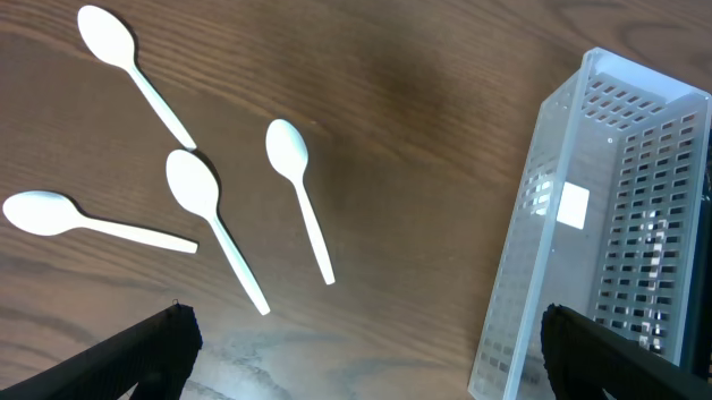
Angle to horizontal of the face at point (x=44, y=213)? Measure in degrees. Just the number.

2

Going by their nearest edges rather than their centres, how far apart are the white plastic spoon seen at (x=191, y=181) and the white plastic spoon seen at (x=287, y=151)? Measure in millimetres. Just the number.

52

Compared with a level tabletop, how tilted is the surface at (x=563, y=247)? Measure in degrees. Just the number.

0

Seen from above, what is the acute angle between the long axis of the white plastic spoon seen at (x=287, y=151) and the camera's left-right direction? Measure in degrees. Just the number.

67

